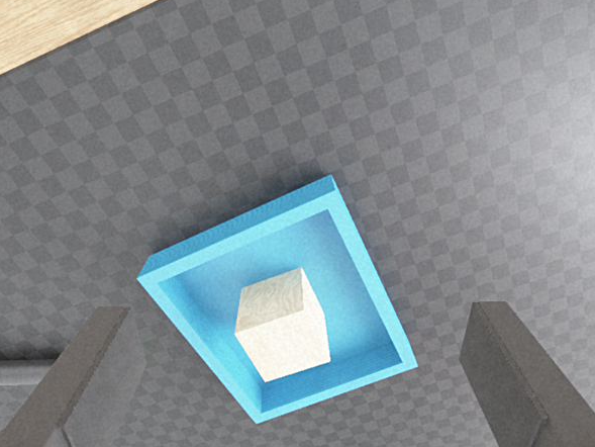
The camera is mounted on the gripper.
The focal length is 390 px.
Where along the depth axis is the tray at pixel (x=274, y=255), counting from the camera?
I'd estimate 22.4 cm.
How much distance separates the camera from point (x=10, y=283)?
I'd estimate 23.1 cm.
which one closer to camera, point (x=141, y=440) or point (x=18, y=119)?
It's point (x=18, y=119).
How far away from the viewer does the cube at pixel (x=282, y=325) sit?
That's 19.8 cm.
